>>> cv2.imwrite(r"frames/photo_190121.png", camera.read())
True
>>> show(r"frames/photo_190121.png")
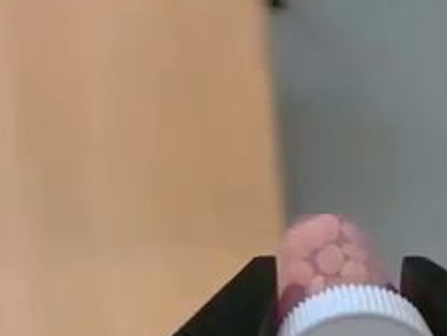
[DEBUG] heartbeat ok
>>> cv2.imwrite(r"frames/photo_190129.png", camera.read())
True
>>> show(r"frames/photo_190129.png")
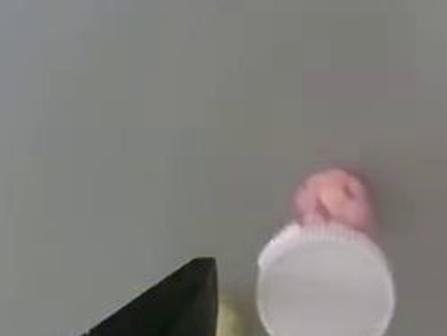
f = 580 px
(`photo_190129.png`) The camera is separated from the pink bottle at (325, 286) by 4.3 inches.
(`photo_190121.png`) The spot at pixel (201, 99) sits 6.9 inches from the camera.
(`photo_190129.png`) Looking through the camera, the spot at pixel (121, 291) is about 7.4 inches away.
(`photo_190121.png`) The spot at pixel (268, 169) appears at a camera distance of 6.8 inches.
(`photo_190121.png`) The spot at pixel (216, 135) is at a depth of 6.9 inches.
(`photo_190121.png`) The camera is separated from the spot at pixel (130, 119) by 7.0 inches.
